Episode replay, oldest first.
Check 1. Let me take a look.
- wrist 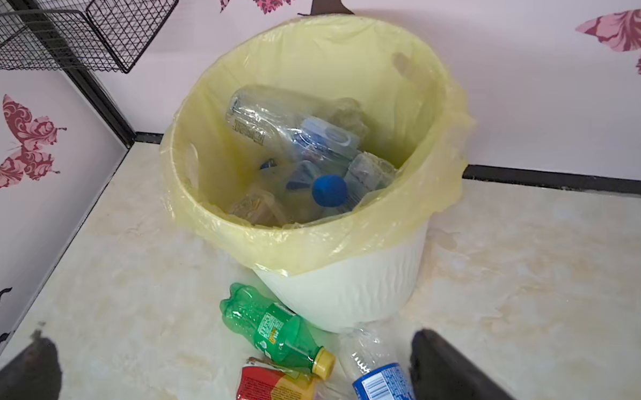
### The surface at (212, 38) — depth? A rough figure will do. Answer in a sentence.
Looking through the camera, the surface at (212, 38) is about 56 centimetres away.

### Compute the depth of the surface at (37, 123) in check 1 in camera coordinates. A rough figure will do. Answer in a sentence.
Looking through the camera, the surface at (37, 123) in check 1 is about 62 centimetres away.

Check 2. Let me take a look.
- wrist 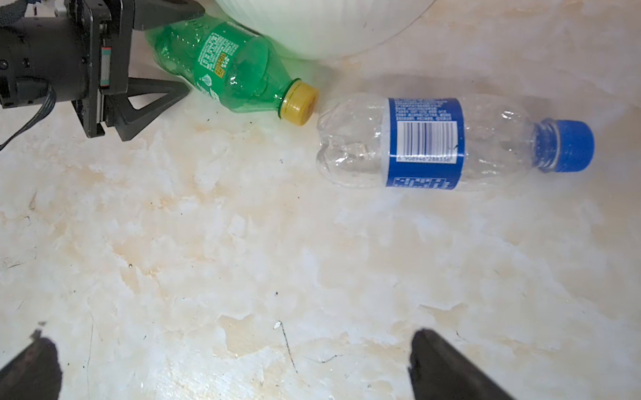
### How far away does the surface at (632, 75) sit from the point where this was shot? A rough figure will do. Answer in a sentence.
The image puts the surface at (632, 75) at a depth of 29 centimetres.

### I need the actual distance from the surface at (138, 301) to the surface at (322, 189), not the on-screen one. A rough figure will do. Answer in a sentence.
The Euclidean distance from the surface at (138, 301) to the surface at (322, 189) measures 19 centimetres.

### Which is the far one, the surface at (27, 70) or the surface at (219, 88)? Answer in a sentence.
Between the surface at (27, 70) and the surface at (219, 88), the object deeper in the scene is the surface at (219, 88).

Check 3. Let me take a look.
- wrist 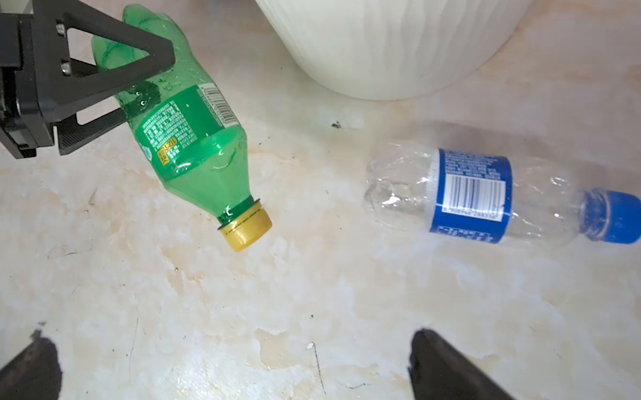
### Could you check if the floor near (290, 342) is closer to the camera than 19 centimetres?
no

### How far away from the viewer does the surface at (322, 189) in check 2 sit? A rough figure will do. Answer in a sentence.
The surface at (322, 189) in check 2 lies at roughly 30 centimetres from the camera.

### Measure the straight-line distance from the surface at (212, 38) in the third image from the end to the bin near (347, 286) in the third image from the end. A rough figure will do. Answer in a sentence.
Between the surface at (212, 38) in the third image from the end and the bin near (347, 286) in the third image from the end, the distance is 43 centimetres.

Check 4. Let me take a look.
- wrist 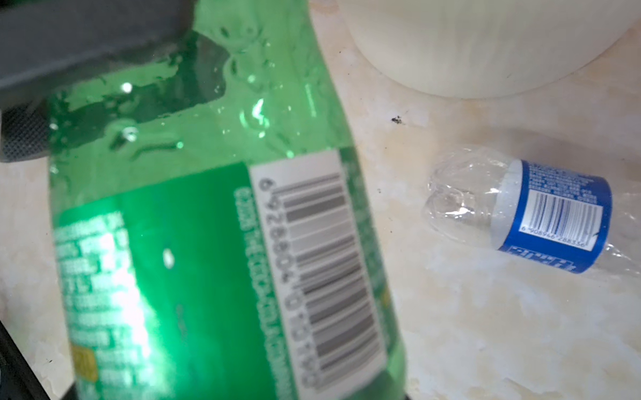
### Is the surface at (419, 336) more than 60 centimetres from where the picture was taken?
no

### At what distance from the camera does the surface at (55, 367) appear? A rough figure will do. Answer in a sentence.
The depth at the surface at (55, 367) is 37 centimetres.

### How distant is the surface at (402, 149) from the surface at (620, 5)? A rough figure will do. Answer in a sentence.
A string stretched from the surface at (620, 5) to the surface at (402, 149) would measure 15 centimetres.

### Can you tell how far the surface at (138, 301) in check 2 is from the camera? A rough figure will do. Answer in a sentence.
Seen from the camera, the surface at (138, 301) in check 2 lies at a depth of 31 centimetres.

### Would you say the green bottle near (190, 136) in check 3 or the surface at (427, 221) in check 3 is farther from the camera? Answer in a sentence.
Between the green bottle near (190, 136) in check 3 and the surface at (427, 221) in check 3, the object deeper in the scene is the surface at (427, 221) in check 3.

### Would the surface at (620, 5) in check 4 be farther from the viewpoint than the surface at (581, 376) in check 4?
no

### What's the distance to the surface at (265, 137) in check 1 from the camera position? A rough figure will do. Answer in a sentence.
Seen from the camera, the surface at (265, 137) in check 1 lies at a depth of 42 centimetres.

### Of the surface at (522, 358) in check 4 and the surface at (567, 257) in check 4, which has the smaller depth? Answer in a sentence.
In the comparison between the surface at (522, 358) in check 4 and the surface at (567, 257) in check 4, the closer to the camera is the surface at (567, 257) in check 4.

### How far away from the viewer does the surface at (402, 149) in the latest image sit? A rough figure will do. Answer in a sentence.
From the lens, the surface at (402, 149) in the latest image is about 32 centimetres away.

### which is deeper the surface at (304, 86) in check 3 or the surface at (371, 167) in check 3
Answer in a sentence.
Between the surface at (304, 86) in check 3 and the surface at (371, 167) in check 3, the object deeper in the scene is the surface at (304, 86) in check 3.

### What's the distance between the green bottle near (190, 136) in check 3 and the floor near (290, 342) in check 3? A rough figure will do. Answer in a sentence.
The distance from the green bottle near (190, 136) in check 3 to the floor near (290, 342) in check 3 is 20 centimetres.

